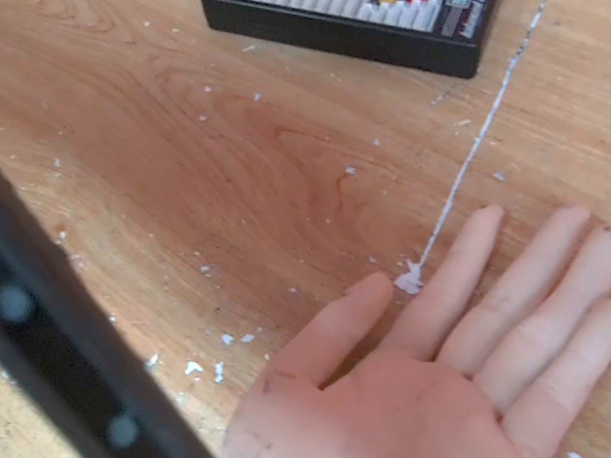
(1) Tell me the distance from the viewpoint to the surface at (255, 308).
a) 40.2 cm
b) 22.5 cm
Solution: b) 22.5 cm
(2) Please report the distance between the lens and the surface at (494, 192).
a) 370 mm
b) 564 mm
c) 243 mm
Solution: c) 243 mm
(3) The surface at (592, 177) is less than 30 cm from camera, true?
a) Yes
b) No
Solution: a) Yes
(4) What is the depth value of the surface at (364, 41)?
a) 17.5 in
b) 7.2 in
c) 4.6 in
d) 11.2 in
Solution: d) 11.2 in
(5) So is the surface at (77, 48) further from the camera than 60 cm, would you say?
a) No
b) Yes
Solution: a) No
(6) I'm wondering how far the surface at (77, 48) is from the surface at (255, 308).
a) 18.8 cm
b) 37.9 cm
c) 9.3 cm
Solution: a) 18.8 cm
